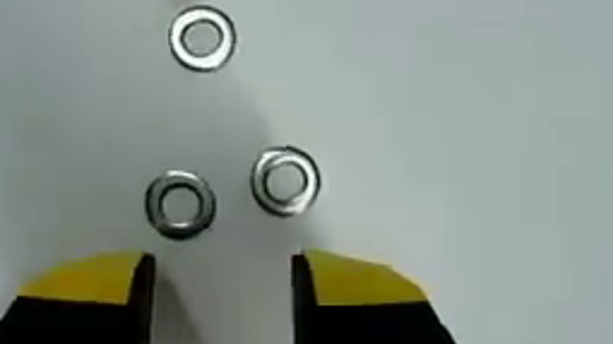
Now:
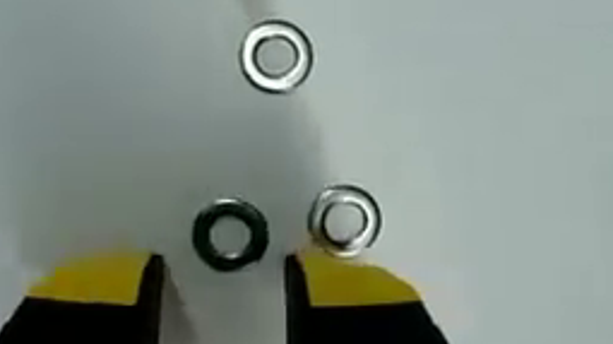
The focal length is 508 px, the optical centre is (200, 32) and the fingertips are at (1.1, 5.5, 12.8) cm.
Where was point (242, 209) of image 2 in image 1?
[189, 180]
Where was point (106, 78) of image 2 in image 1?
[54, 76]
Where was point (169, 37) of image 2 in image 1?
[105, 32]
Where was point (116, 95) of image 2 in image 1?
[64, 90]
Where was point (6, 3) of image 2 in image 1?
out of view
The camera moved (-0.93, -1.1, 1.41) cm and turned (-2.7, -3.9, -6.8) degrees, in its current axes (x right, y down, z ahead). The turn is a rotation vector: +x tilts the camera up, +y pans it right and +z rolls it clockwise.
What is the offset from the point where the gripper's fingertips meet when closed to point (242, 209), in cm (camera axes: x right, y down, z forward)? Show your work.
Same point in image 1: (189, 180)
Lens distortion: small
With the camera's turn undone = (189, 180) rotated by (2.7, 3.9, 6.8) degrees = (208, 154)
Shift in y = 154 − 209 = -55 px
Pixels from centre = 154 − 32 = 122 px
Depth = (focal length × move down − pixels from centre × move ahead) ÷ shift = (508 × (-1.1) − 122 × 1.41) ÷ (-55) = (-558.8 − 172.02) ÷ (-55) = -730.82 ÷ (-55) = 13.3 cm
Right of the camera ≈ 1.2 cm
Down from the camera ≈ 4.9 cm
Offset = (right, down, depth) − fingertips = (1.2, 4.9, 13.3) − (1.1, 5.5, 12.8) = (0.1, -0.6, 0.5) cm
Between the fingers? maybe
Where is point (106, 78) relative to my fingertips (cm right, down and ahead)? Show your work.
Same point in image 1: (54, 76)
Lens distortion: small
With the camera's turn undone = (54, 76) rotated by (2.7, 3.9, 6.8) degrees = (88, 36)
Shift in y = 36 − 78 = -42 px
Pixels from centre = 36 − 32 = 4 px
Depth = (focal length × move down − pixels from centre × move ahead) ÷ shift = (508 × (-1.1) − 4 × 1.41) ÷ (-42) = (-558.8 − 5.64) ÷ (-42) = -564.44 ÷ (-42) = 13.4 cm
Right of the camera = (x − centre x) × depth ÷ focal length = (106 − 200) × 13.4 ÷ 508 = -2.5 cm
Down from the camera = (y − centre y) × depth ÷ focal length = (78 − 32) × 13.4 ÷ 508 = 1.2 cm
Offset = (right, down, depth) − fingertips = (-2.5, 1.2, 13.4) − (1.1, 5.5, 12.8) = (-3.6, -4.3, 0.6) cm
Between the fingers? no
